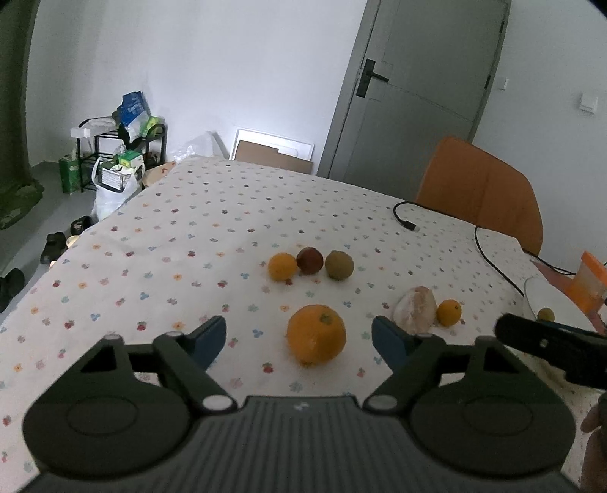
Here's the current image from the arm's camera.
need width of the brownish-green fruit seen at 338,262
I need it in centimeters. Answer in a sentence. The span of the brownish-green fruit seen at 338,262 from edge to edge is 2.7 cm.
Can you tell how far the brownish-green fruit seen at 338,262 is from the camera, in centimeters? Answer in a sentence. Measured from the camera, the brownish-green fruit seen at 338,262 is 25.9 cm away.
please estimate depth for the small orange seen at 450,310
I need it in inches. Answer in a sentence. In camera coordinates, the small orange seen at 450,310 has a depth of 9.3 in.
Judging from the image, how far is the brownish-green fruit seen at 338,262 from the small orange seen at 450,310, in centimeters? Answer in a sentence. A string stretched from the brownish-green fruit seen at 338,262 to the small orange seen at 450,310 would measure 11.8 cm.
